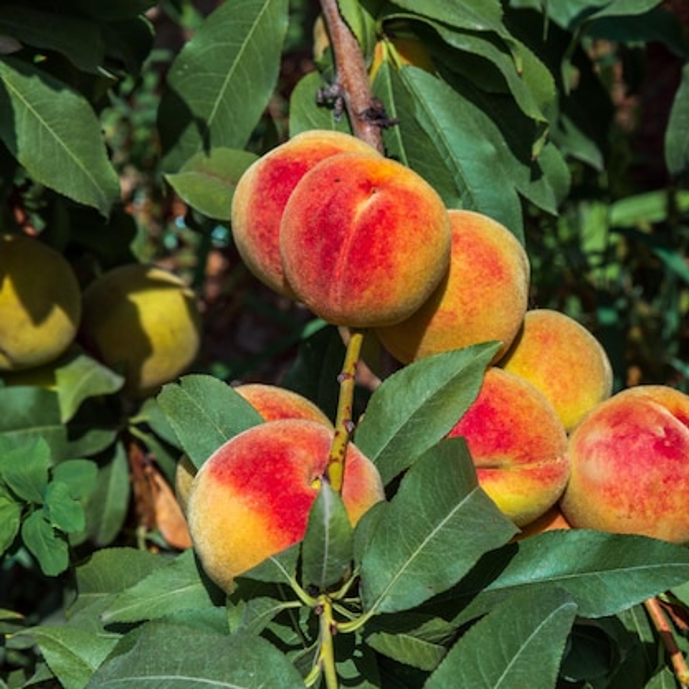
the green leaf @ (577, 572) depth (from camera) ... 29.1 inches.
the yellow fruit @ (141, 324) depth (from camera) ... 41.9 inches.
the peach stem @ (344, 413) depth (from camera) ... 29.2 inches.
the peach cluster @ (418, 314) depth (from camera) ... 31.6 inches.
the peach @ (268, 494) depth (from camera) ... 27.9 inches.
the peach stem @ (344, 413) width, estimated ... 0.2 inches.
